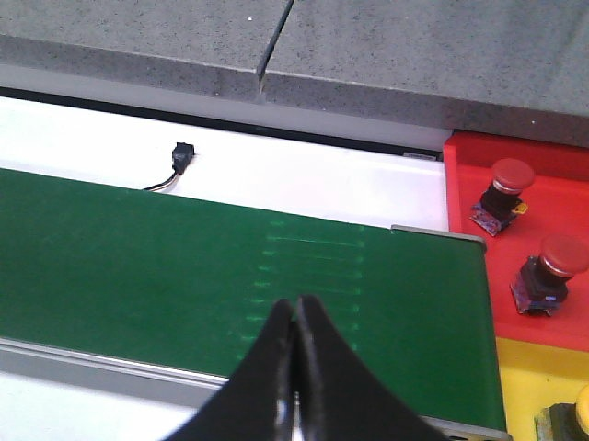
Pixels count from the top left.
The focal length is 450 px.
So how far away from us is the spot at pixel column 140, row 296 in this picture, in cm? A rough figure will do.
33 centimeters
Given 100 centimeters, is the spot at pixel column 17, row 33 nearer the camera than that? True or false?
true
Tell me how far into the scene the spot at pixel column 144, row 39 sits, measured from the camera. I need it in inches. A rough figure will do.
20 inches
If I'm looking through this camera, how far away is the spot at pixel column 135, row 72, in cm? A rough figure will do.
52 centimeters
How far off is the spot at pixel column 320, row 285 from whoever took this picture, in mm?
345 millimeters
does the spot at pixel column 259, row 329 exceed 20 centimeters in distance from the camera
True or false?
true
